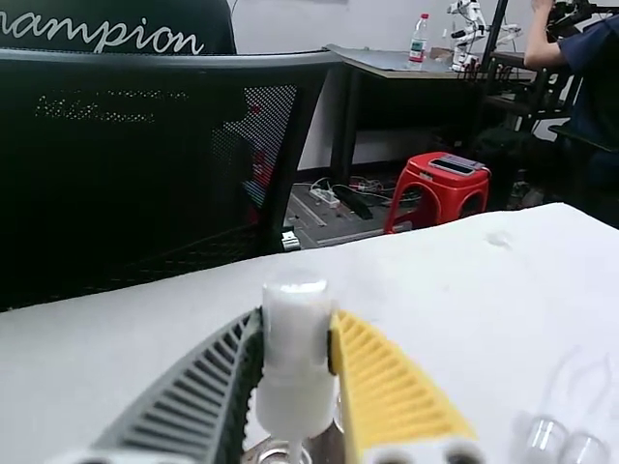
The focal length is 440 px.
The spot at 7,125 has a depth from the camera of 41.6 cm.
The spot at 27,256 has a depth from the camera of 52.9 cm.
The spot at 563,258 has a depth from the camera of 49.4 cm.
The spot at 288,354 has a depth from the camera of 12.5 cm.
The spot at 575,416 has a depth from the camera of 31.2 cm.
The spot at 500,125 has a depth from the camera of 190.5 cm.
